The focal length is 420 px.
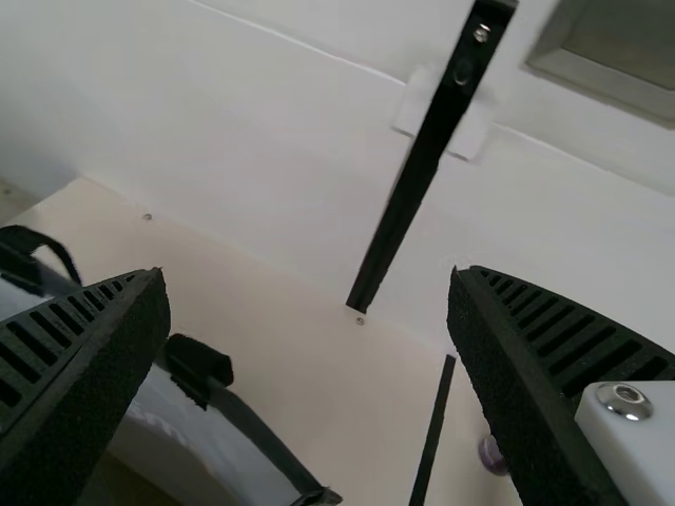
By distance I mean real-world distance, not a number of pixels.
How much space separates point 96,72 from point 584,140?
712 millimetres

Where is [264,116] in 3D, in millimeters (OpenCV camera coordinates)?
(-99, -182, 554)

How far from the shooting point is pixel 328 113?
0.51m

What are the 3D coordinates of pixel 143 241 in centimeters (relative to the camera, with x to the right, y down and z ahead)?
(-34.4, -1.9, 73.1)

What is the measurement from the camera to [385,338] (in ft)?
2.34

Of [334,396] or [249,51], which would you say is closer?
[249,51]

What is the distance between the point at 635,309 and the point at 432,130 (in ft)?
1.15

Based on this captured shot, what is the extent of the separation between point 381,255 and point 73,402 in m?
0.57

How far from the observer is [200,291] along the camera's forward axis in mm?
691

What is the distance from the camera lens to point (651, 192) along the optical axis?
43.1 centimetres

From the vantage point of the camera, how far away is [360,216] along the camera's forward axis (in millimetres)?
599

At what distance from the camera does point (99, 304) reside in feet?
0.31

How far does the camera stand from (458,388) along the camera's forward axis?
68.0 cm

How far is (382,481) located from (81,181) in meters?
0.75

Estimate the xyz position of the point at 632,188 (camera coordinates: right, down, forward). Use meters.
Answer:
(0.312, -0.068, 0.435)

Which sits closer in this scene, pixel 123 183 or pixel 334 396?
pixel 334 396

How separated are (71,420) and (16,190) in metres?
1.02

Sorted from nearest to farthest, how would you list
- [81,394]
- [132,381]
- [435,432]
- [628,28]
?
1. [81,394]
2. [132,381]
3. [628,28]
4. [435,432]

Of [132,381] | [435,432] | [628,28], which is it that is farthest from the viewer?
[435,432]

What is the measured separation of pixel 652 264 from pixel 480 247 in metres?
0.19

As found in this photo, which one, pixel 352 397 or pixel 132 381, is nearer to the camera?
pixel 132 381

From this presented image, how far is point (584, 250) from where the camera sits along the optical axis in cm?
49.9

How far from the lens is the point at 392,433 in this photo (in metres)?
0.60
